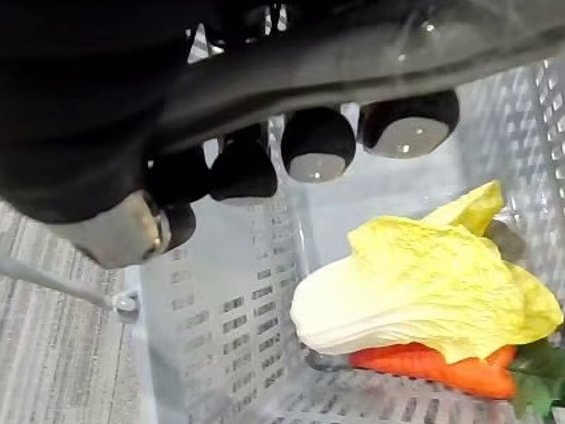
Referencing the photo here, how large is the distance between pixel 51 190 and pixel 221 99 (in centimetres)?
3.5

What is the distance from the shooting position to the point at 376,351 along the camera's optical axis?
1.080 feet

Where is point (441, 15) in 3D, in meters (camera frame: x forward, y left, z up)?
(0.065, -0.025, 0.031)

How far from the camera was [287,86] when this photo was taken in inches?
2.91

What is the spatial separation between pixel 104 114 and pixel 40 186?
19 mm

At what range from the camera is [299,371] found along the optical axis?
1.096 ft

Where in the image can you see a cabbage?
(423, 288)

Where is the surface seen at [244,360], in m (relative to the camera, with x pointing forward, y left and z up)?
(0.286, 0.027, -0.104)

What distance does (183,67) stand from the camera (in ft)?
0.222

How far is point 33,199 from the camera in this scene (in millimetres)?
66

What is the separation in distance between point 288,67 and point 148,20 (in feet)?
0.095

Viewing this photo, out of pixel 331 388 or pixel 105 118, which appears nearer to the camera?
pixel 105 118

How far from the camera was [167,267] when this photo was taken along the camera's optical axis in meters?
0.234

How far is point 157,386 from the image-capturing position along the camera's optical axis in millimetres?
211

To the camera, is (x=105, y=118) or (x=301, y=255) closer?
(x=105, y=118)

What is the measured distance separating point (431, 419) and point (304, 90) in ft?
0.847

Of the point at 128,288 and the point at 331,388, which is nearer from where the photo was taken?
the point at 128,288

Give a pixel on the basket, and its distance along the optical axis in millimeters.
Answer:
(221, 322), 273 millimeters

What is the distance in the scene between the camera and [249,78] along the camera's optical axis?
0.244 feet
